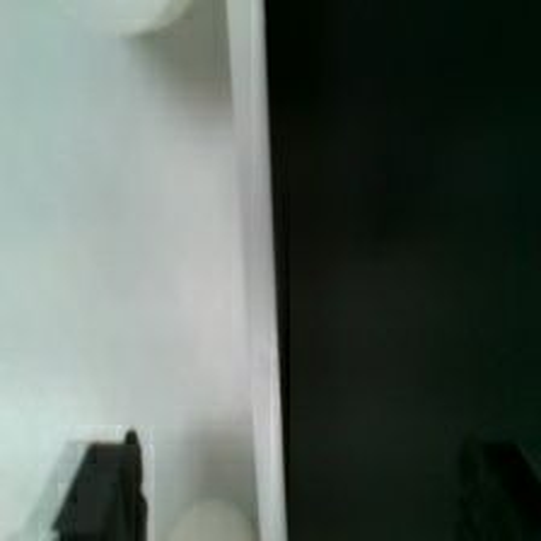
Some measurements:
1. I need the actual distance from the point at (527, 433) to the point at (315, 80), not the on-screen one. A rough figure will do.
Just about 11 centimetres.
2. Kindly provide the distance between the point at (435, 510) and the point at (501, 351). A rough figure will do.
Around 4 centimetres, point to point.
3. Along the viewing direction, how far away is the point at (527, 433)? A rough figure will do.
Somewhere near 14 centimetres.
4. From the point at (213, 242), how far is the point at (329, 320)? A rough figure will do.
4 centimetres
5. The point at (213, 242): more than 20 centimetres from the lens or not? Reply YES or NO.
NO
